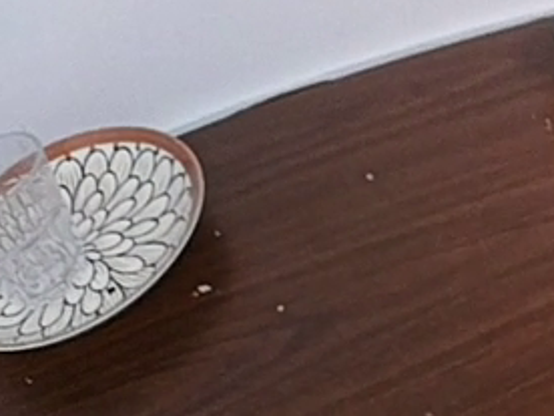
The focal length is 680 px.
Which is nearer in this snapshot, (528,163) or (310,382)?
(310,382)

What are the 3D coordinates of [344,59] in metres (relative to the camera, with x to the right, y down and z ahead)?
(0.057, -0.133, 0.593)

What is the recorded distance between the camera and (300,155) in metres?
0.50

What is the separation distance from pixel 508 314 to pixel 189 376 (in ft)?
0.61

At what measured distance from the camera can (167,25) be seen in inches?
20.81

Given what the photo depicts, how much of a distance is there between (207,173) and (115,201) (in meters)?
0.07

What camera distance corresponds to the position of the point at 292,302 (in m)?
0.40

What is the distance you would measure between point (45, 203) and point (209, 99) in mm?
212

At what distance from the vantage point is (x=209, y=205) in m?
0.48

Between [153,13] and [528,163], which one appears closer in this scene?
[528,163]

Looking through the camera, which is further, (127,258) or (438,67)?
(438,67)

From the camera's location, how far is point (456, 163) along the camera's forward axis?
0.46m

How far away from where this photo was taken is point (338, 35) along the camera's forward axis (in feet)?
1.91

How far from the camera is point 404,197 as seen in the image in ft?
1.46

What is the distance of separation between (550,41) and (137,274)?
1.323 ft

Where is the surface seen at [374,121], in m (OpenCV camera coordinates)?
(0.073, -0.067, 0.514)

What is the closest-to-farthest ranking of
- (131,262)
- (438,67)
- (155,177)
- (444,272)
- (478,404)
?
(478,404) → (444,272) → (131,262) → (155,177) → (438,67)

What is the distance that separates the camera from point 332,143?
0.50 meters

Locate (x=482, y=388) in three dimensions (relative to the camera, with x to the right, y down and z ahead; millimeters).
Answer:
(106, 93, 328)

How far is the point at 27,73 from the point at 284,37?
8.39 inches

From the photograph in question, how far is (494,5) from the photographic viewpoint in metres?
0.60

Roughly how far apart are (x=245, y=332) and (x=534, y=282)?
0.564 ft

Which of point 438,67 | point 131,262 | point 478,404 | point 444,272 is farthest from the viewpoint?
point 438,67
